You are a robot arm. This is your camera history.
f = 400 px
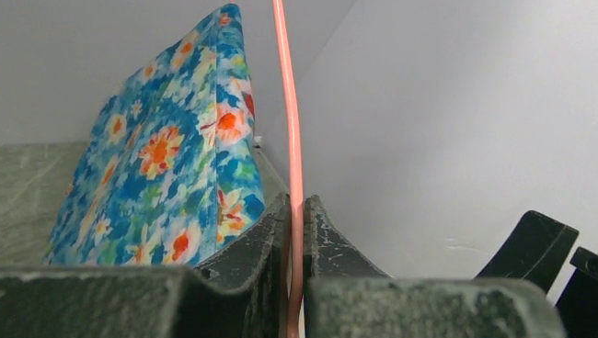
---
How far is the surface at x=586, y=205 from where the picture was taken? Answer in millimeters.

I'd say 537 millimeters.

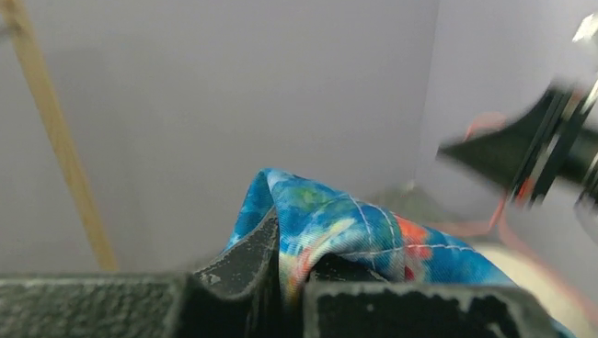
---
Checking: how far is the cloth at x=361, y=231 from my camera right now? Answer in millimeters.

I'd estimate 100 millimeters.

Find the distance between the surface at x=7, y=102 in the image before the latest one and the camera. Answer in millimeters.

Depth: 529 millimeters.

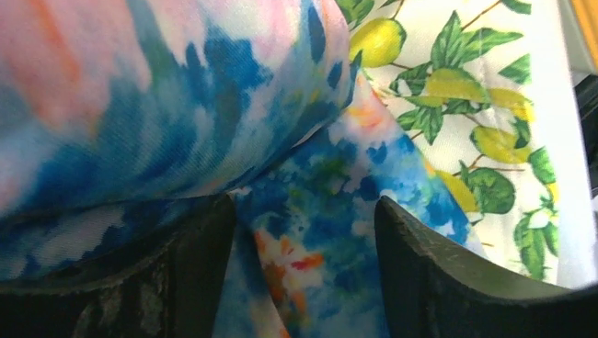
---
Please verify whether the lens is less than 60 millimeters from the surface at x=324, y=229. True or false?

false

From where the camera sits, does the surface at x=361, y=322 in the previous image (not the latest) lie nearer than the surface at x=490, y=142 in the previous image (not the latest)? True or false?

true

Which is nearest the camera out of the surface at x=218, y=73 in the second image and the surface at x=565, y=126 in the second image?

The surface at x=565, y=126 in the second image is nearer the lens.

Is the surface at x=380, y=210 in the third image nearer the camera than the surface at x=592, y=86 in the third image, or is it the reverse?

The surface at x=380, y=210 in the third image.

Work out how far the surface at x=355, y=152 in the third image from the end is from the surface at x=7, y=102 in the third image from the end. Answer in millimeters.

Just about 555 millimeters.

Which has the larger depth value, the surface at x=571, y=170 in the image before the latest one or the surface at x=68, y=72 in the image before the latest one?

The surface at x=68, y=72 in the image before the latest one is the more distant one.

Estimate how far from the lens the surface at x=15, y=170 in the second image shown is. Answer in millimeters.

Looks like 668 millimeters.

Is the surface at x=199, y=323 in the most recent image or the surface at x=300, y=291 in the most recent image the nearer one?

The surface at x=199, y=323 in the most recent image, by the look of it.

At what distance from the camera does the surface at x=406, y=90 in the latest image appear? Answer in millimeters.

I'd say 143 millimeters.

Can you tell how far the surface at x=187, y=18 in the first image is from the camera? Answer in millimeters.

I'd estimate 585 millimeters.

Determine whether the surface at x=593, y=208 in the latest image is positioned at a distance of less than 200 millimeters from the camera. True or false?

false

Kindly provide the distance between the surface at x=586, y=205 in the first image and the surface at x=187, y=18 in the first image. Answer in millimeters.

approx 633 millimeters

